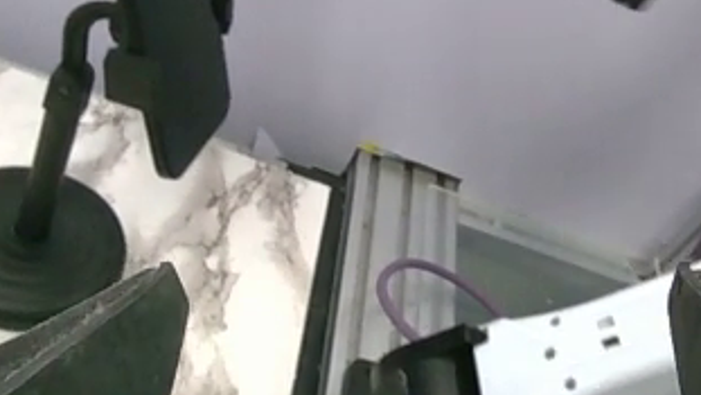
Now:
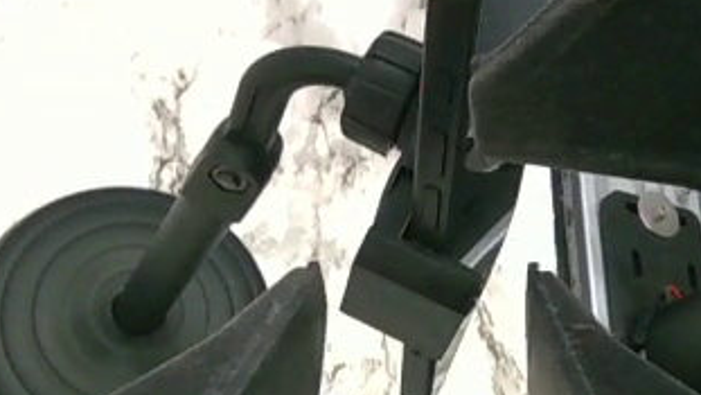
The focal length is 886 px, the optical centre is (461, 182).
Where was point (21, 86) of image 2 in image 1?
out of view
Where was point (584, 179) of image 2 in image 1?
[335, 349]
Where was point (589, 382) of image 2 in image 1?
on the gripper
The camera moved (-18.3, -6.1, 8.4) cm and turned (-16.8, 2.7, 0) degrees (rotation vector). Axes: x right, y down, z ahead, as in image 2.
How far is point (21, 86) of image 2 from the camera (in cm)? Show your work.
Same point in image 1: out of view, so can't triangulate
Estimated depth ≈ 36.3 cm
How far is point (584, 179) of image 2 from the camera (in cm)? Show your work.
Same point in image 1: (335, 349)
Lens distortion: small
Without the rotation = (335, 349) rotated by (16.8, -2.7, 0) degrees = (294, 87)
Parallax in x = 294 - 584 = -290 px
Pixels from centre = 294 - 461 = -167 px
Depth = (focal length · move right - pixels from centre · move ahead) / parallax = (886 · (-18.3) - (-167) · 8.4) / (-290) = (-16213.8 - (-1402.8)) / (-290) = -14811 / (-290) = 51.1 cm
